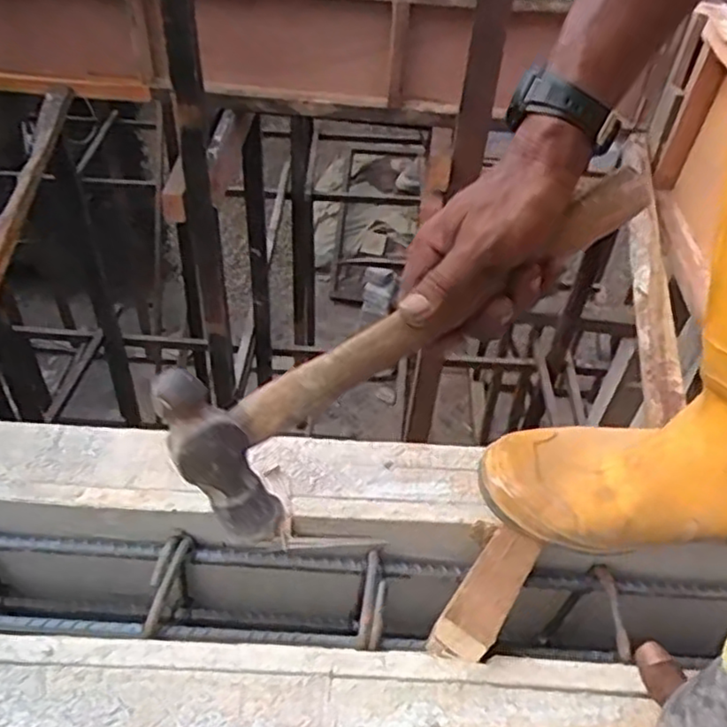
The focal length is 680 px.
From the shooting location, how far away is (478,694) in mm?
420

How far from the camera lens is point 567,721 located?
0.41 metres

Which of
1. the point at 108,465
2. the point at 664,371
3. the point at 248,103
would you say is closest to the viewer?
the point at 108,465

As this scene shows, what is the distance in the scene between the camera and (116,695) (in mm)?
407

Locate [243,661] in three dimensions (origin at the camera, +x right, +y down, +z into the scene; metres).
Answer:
(-0.075, 0.187, 0.425)

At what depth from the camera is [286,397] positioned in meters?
0.38

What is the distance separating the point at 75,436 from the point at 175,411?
0.22m

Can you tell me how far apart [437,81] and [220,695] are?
1.42 metres

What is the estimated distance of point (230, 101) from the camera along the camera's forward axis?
1.62 meters

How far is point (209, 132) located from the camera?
152.1cm

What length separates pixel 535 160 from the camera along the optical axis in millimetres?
384

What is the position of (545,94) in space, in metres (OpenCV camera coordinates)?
(0.102, -0.151, 0.382)

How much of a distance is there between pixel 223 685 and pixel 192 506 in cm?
12.9

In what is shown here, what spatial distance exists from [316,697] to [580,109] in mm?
378

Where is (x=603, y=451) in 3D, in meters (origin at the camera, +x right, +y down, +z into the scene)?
(0.173, 0.063, 0.490)

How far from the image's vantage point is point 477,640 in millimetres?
420

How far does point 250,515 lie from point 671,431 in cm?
29.3

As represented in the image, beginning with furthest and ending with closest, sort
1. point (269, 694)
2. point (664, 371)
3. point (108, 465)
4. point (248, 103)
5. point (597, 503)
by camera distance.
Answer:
point (248, 103), point (664, 371), point (108, 465), point (597, 503), point (269, 694)

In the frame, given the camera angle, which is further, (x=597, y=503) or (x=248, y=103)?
(x=248, y=103)

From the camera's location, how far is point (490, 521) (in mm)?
505

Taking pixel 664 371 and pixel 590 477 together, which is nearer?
pixel 590 477

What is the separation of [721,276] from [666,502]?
0.16 metres

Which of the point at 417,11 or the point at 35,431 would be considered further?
the point at 417,11
